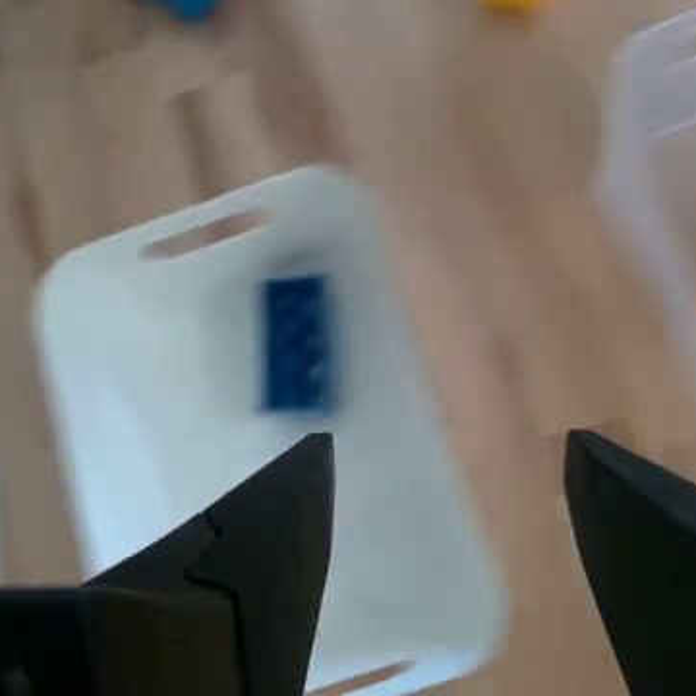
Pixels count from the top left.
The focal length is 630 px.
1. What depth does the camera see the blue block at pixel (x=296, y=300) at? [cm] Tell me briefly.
Depth: 29.8cm.
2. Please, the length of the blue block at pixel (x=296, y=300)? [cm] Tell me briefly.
Probably 6.4cm.
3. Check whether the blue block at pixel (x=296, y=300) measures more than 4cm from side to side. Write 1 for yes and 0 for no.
0
